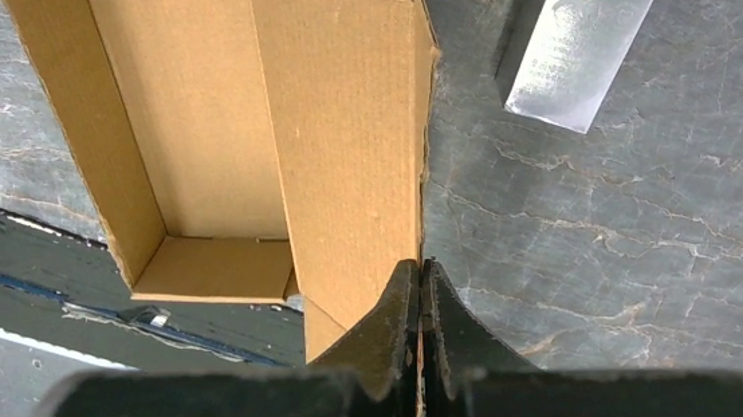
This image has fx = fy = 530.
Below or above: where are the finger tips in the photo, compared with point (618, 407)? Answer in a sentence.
In the photo, the finger tips are above point (618, 407).

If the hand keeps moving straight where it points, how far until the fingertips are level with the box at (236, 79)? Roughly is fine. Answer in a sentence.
Ignoring sideways offset, the box at (236, 79) is ahead of the fingertips along the gripper's pointing direction by 14cm.

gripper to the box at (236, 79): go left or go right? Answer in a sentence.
From the hand's current position, the box at (236, 79) is to the left.

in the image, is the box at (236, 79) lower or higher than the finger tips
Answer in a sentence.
The box at (236, 79) is higher in the image.

